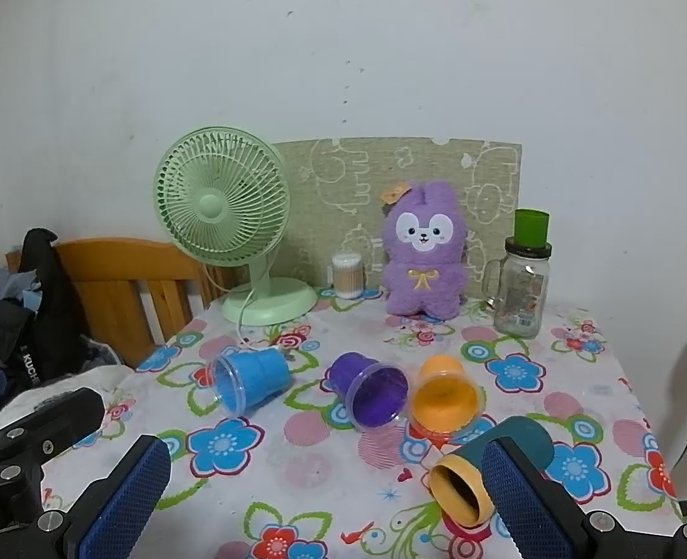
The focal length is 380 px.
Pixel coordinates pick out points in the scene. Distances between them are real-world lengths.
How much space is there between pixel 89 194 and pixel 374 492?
3.186ft

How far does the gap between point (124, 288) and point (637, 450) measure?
1070 mm

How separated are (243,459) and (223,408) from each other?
0.09 metres

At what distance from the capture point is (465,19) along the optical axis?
507 millimetres

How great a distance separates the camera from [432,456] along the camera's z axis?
335mm

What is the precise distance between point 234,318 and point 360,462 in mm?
376

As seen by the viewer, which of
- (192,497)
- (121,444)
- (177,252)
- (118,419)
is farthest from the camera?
(177,252)

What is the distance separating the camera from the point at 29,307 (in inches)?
30.89

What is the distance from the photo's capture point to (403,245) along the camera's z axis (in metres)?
0.60

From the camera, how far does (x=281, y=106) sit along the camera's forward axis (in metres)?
0.65

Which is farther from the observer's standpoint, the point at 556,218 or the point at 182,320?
the point at 182,320

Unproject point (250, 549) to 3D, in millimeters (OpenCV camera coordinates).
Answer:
(-74, 216, 243)

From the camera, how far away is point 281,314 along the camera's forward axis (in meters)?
0.63

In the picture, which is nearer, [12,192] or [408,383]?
[408,383]

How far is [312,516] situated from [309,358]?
0.26 m

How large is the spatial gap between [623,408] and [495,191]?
0.40 metres

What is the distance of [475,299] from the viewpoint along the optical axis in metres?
0.67

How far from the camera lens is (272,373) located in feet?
1.38

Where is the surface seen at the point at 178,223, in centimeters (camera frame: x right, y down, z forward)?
(-24.6, -9.0, 53.1)

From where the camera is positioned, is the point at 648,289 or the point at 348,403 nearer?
the point at 348,403

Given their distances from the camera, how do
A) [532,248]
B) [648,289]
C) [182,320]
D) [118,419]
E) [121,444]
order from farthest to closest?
1. [182,320]
2. [648,289]
3. [532,248]
4. [118,419]
5. [121,444]

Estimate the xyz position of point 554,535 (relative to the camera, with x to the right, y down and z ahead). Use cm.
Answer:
(4.8, 5.3, 5.9)

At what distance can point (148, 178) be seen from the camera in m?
0.77
